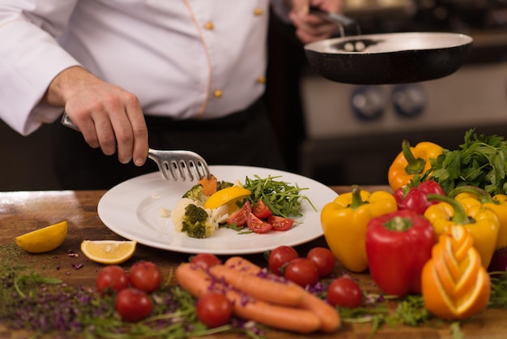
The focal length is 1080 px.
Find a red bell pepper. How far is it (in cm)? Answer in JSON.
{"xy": [398, 251], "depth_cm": 124.7}
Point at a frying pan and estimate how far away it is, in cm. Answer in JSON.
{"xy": [387, 55], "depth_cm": 147.0}
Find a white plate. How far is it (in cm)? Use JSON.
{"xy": [160, 232], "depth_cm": 144.6}
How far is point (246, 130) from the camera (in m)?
1.91
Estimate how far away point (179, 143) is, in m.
1.82
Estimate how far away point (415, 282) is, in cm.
127.4
